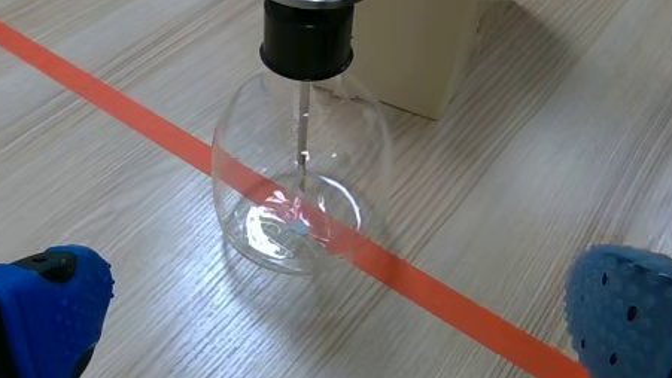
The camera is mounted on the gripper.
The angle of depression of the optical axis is 48°.
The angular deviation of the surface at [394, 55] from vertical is 0°.
